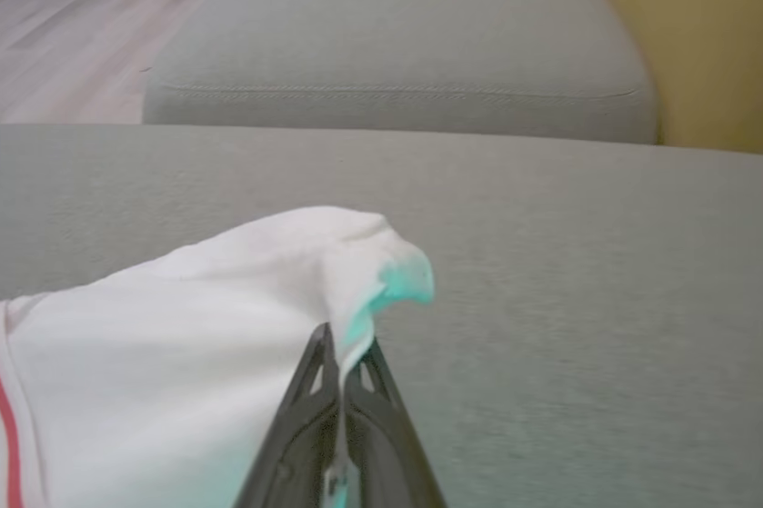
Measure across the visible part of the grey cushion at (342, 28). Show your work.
Real span ≈ 49.7 cm
Endpoints: (187, 23), (631, 40)
Span in pixels = sqrt((631 - 187)^2 + (40 - 23)^2) = 444 px
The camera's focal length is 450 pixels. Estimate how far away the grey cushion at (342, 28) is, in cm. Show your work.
Depth = focal length * real span / span in pixels = 450 * 49.7 / 444 = 50.4 cm
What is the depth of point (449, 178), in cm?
27.3
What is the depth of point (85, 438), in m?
0.136
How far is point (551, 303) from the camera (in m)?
0.206
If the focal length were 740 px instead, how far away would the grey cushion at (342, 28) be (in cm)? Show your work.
Depth = focal length * real span / span in pixels = 740 * 49.7 / 444 = 82.8 cm
